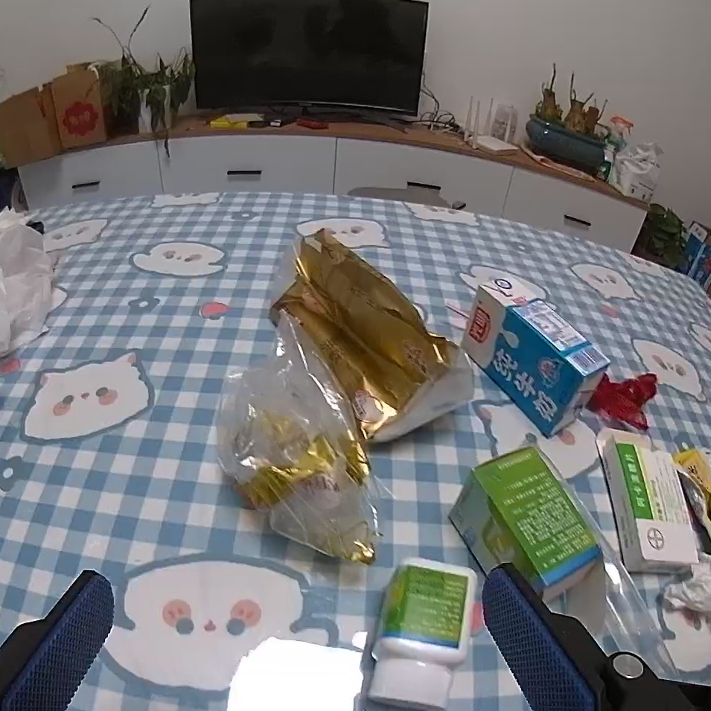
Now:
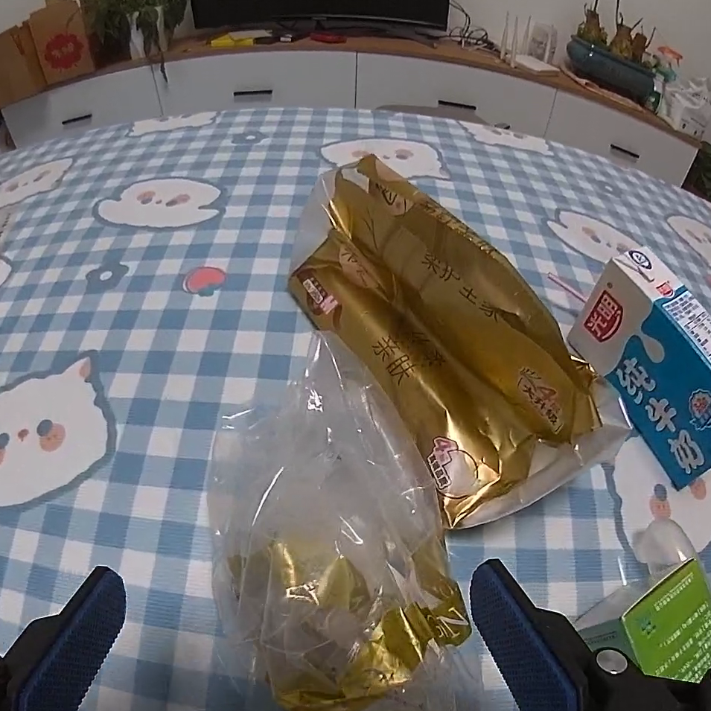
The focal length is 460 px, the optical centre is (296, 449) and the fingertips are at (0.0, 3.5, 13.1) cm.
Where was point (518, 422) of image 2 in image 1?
[408, 380]
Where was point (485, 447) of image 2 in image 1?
[388, 397]
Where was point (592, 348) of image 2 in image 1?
[475, 349]
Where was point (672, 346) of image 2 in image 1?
[522, 334]
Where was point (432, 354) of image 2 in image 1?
[358, 348]
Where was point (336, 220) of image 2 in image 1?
[301, 270]
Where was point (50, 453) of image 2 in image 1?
[106, 406]
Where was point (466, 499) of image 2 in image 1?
[375, 422]
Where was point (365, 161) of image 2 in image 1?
[320, 232]
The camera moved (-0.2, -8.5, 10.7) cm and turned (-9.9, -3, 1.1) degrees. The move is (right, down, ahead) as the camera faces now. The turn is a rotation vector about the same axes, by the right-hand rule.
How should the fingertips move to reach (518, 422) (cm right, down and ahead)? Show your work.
Match in image 1: (408, 380)
Lens distortion: noticeable, but triangulation still works here
With the camera's turn undone = (408, 380) rotated by (9.9, 3, -1.1) degrees = (437, 291)
Parallax in y = 291 - 422 = -131 px
Pixels from centre = 291 - 449 = -158 px
Depth = (focal length · move down - pixels from centre · move ahead) / parallax = (460 · (-8.5) - (-158) · 10.7) / (-131) = (-3910 - (-1690.6)) / (-131) = -2219.4 / (-131) = 16.9 cm
Right of the camera ≈ 8.9 cm
Down from the camera ≈ -1.1 cm
From the fingertips = (right, down, depth) - fingertips = (8.9, -1.1, 16.9) - (0.0, 3.5, 13.1) = (8.9, -4.6, 3.8) cm
If I closed now, would that point be between the fingertips? no
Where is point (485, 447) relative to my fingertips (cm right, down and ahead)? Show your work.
Match in image 1: (388, 397)
Lens distortion: small
With the camera's turn undone = (388, 397) rotated by (9.9, 3, -1.1) degrees = (415, 311)
Parallax in y = 311 - 447 = -136 px
Pixels from centre = 311 - 449 = -138 px
Depth = (focal length · move down - pixels from centre · move ahead) / parallax = (460 · (-8.5) - (-138) · 10.7) / (-136) = (-3910 - (-1476.6)) / (-136) = -2433.4 / (-136) = 17.9 cm
Right of the camera ≈ 7.8 cm
Down from the camera ≈ -0.1 cm
From the fingertips = (right, down, depth) - fingertips = (7.8, -0.1, 17.9) - (0.0, 3.5, 13.1) = (7.8, -3.6, 4.8) cm
If I closed now, would that point be between the fingertips? no
